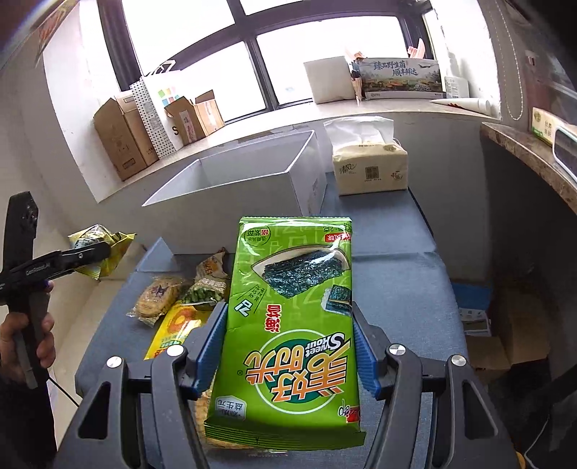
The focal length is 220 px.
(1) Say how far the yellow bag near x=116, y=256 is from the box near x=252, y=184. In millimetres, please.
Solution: About 182 millimetres.
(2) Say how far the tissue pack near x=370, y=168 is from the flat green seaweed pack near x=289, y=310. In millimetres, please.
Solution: About 326 millimetres.
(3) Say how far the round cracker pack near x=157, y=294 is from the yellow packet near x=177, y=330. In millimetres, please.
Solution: About 103 millimetres.
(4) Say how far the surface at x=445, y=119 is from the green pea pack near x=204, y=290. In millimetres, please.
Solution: About 581 millimetres.
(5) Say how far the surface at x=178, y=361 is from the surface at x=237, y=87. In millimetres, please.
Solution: About 1159 millimetres.
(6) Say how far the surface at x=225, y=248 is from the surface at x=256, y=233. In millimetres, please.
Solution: About 223 millimetres.
